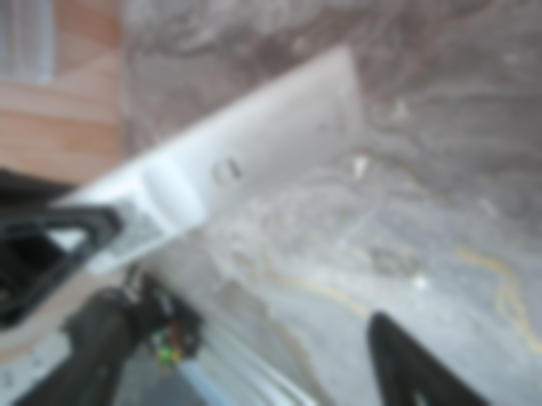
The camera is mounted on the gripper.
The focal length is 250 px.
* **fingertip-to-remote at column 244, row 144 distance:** 7 cm
